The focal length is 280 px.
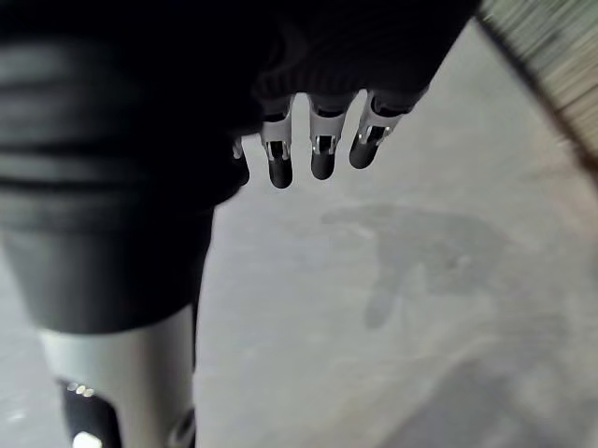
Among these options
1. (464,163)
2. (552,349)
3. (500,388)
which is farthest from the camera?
(464,163)

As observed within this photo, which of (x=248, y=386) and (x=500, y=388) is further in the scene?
(x=500, y=388)

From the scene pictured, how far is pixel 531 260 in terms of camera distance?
34.4cm

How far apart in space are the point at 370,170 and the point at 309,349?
0.669 feet

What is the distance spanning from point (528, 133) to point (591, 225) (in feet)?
0.557

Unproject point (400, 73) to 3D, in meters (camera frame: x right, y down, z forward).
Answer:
(0.025, -0.037, 0.064)

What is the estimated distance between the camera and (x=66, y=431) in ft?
0.535

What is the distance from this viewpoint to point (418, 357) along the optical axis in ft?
0.822

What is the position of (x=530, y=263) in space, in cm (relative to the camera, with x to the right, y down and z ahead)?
(29.2, 3.5, 34.2)

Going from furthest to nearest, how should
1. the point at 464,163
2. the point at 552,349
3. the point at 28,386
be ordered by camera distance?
the point at 464,163 > the point at 552,349 > the point at 28,386

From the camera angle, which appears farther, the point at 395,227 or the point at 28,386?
the point at 395,227

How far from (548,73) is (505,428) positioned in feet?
2.015

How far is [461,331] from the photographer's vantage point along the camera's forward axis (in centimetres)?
27.5

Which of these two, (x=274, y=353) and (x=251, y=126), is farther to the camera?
(x=274, y=353)

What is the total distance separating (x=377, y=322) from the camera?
251mm

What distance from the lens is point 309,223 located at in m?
0.269

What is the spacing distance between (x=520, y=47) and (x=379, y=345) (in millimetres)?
662

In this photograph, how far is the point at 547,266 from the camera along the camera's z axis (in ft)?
1.148

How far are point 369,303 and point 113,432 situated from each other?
0.222m

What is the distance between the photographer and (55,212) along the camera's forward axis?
37 mm

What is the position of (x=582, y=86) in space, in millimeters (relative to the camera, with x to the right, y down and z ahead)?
(511, -260, 479)

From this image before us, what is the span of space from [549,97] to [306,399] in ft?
2.246

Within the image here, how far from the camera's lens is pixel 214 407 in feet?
0.626
